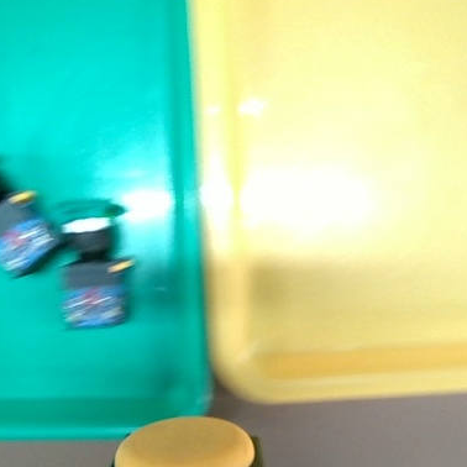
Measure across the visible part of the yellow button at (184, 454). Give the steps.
Real size: about 3.9 cm
Edge pixels: (116, 454), (253, 454)
Size in the image = 253 - 116 = 137 px
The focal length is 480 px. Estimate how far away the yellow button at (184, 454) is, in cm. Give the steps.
Depth = focal length * real size / size in the image = 480 * 3.9 / 137 = 13.7 cm
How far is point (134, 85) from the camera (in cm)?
30.4
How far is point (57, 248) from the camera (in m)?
0.303
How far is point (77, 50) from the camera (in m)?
0.301
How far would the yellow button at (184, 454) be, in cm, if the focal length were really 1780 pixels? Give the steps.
Depth = focal length * real size / size in the image = 1780 * 3.9 / 137 = 50.7 cm
